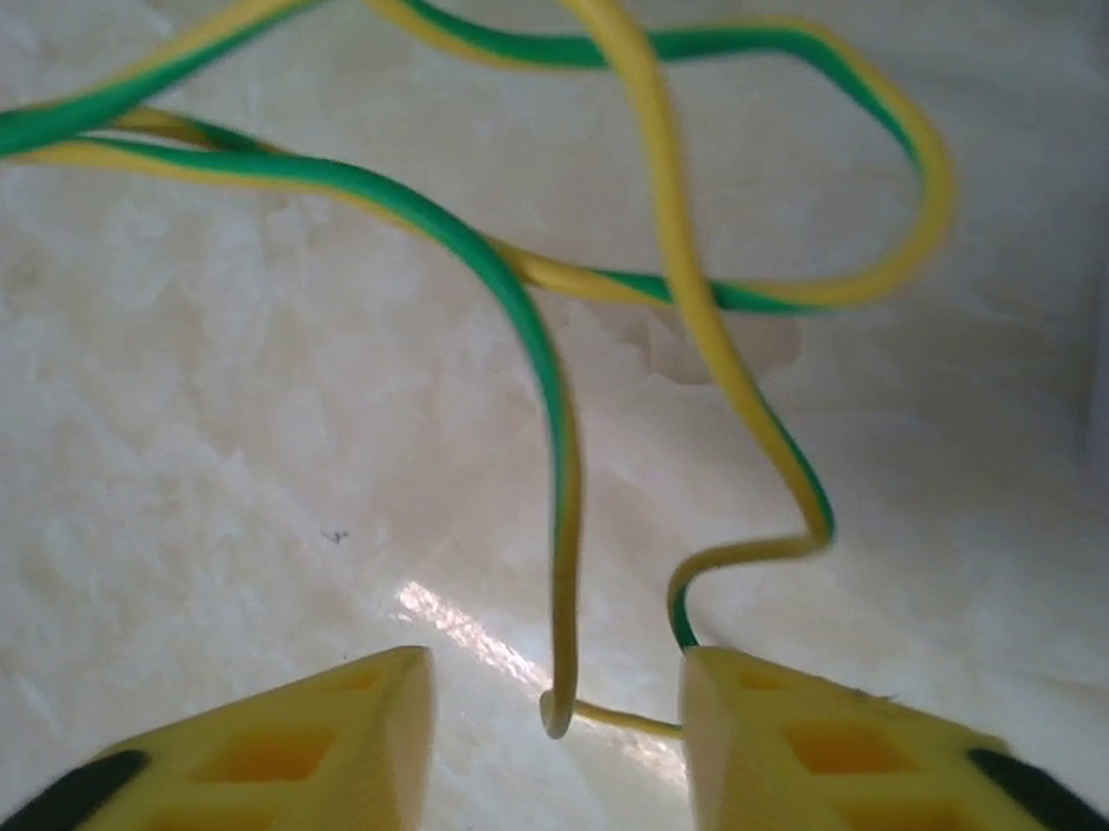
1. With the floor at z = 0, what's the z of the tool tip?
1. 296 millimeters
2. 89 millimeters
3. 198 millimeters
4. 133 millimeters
2
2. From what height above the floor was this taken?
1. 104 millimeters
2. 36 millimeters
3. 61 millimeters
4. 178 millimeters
4
